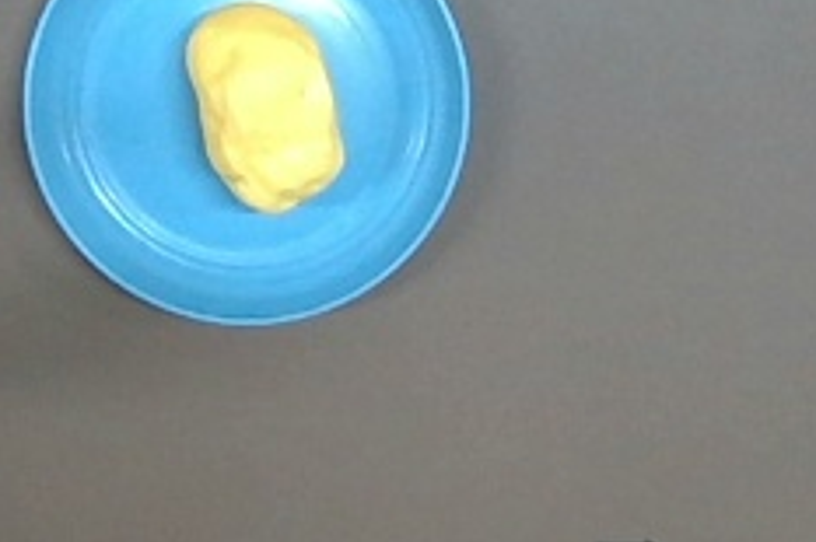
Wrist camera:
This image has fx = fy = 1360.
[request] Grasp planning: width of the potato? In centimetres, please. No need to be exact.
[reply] 6 centimeters, roughly.
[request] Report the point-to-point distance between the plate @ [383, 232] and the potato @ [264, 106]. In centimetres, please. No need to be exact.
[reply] ~9 centimeters
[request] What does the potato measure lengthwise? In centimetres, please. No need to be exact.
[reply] around 9 centimeters
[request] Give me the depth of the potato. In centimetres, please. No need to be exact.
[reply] Close to 57 centimeters.
